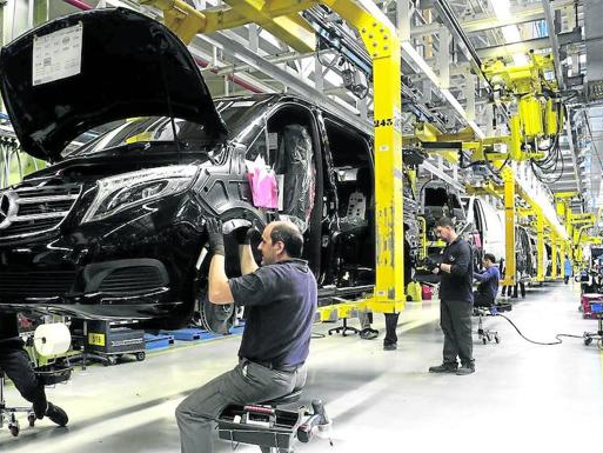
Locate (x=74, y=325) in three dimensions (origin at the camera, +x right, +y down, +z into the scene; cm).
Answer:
(-270, 117, 683)

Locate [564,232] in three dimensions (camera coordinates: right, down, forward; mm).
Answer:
(11912, 267, 26800)

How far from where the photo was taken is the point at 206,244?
8.79 feet

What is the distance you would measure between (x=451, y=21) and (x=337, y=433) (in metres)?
4.98

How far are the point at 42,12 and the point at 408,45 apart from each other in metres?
4.17

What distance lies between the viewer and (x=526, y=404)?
15.4 ft

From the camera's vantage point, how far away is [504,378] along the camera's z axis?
5.77m

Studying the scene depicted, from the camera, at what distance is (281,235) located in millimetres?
2754

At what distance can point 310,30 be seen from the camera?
17.9 feet

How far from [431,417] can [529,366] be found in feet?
8.51

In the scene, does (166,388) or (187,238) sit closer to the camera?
(187,238)

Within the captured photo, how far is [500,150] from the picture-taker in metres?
11.0

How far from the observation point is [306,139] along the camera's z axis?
13.8 feet

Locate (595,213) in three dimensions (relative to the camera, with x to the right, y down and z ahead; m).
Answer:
(14.56, -0.64, 29.40)

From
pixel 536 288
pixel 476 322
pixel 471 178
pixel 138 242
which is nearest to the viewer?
pixel 138 242

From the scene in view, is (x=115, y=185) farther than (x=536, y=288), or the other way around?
(x=536, y=288)

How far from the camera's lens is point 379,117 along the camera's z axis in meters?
5.03

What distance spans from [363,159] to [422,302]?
36.6 ft

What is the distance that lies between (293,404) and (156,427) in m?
1.69

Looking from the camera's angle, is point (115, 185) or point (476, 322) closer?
point (115, 185)

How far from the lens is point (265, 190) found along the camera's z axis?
3.26 meters

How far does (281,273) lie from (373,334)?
6.47m

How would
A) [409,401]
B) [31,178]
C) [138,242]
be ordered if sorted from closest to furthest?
[138,242] → [31,178] → [409,401]
